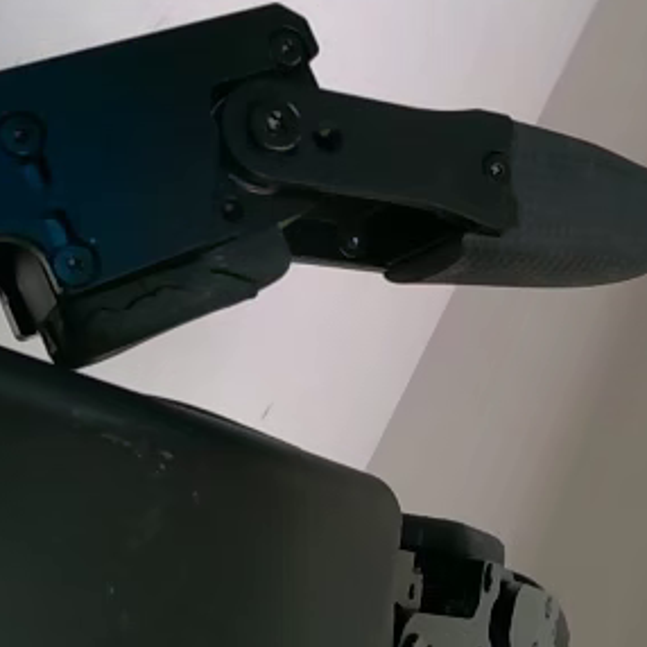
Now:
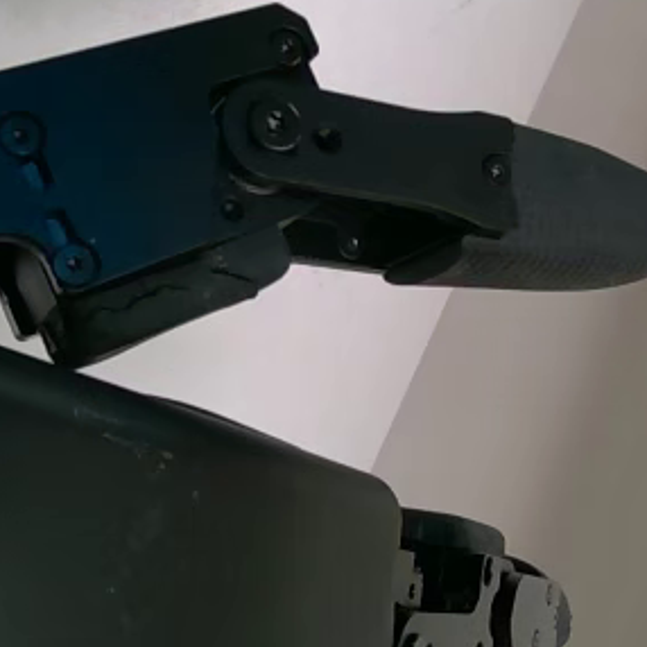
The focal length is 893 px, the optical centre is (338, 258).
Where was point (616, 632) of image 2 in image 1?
[618, 615]
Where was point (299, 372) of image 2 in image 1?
[308, 346]
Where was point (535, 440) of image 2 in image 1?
[543, 422]
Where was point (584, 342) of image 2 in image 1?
[597, 326]
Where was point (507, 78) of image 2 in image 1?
[527, 57]
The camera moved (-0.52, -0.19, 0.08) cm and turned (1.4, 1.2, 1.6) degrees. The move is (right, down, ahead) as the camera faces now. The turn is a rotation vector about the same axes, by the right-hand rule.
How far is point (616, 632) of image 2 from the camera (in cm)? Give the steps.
Same point in image 1: (618, 615)
Lens distortion: small
Without the rotation = (618, 615) rotated by (-1.4, -1.2, -1.6) degrees = (610, 630)
Parallax in x = 610 - 616 = -6 px, too small to triangulate
Estimated depth ~ 75.7 cm
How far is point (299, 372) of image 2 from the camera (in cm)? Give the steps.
Same point in image 1: (308, 346)
Lens distortion: small
Without the rotation = (308, 346) rotated by (-1.4, -1.2, -1.6) degrees = (292, 369)
Parallax in x = 292 - 299 = -7 px, too small to triangulate
Estimated depth ~ 56.3 cm
